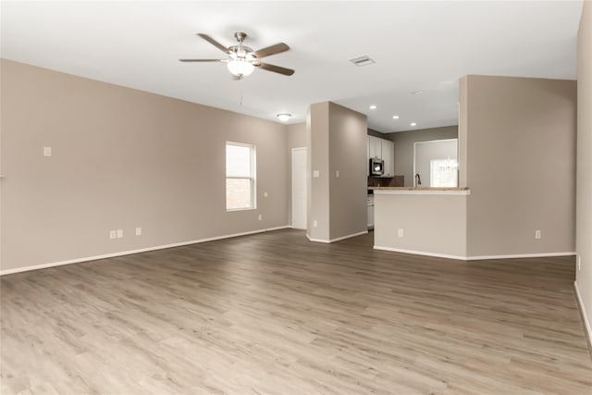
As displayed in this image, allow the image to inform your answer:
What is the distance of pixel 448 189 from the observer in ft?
16.1

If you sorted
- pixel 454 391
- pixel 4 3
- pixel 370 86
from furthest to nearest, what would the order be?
pixel 370 86
pixel 4 3
pixel 454 391

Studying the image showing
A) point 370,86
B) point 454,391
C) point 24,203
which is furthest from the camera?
point 370,86

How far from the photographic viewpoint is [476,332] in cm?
242

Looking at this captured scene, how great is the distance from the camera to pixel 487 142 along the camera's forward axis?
15.9 ft

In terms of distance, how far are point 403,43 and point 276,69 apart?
146cm

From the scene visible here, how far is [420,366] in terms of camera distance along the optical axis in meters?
1.98

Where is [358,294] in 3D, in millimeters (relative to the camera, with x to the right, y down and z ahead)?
(622, 967, 3309)

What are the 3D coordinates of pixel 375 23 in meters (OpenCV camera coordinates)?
(0.77, -1.70, 3.25)

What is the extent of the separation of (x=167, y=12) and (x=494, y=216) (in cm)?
487

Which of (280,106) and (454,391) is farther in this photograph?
(280,106)

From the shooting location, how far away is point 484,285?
11.7 ft

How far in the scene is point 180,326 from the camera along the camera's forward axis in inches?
102

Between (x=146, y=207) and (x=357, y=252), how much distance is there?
360cm

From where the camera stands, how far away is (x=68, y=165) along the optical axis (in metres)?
4.67

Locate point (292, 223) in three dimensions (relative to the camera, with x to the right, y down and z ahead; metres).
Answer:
(-0.08, 0.66, 8.53)

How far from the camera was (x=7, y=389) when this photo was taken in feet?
5.84

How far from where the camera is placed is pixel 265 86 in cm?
529

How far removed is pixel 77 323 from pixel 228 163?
499cm

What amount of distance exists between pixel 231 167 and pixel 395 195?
3.64 metres

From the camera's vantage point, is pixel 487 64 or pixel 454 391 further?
pixel 487 64

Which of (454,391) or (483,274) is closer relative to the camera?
(454,391)

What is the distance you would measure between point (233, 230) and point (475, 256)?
4.64 m
